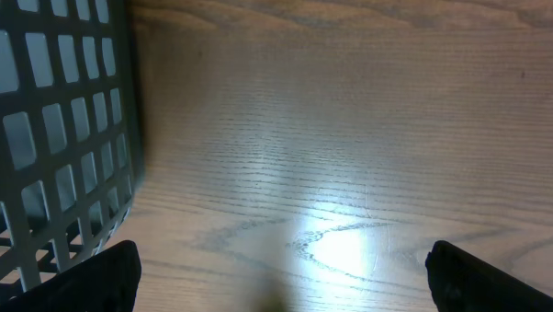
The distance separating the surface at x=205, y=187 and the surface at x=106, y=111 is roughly 12.2 cm.
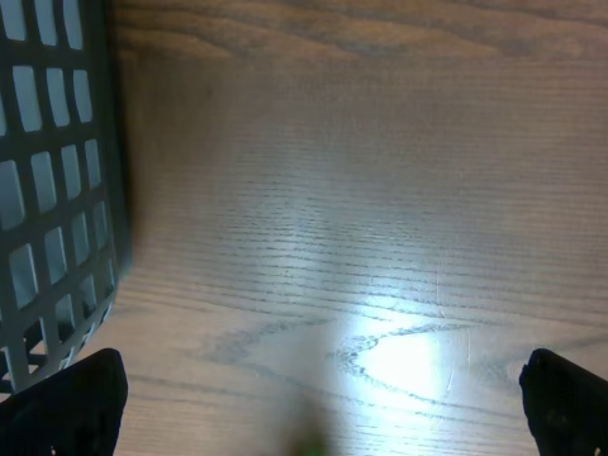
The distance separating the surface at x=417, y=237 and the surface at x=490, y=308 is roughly 7.7 cm.
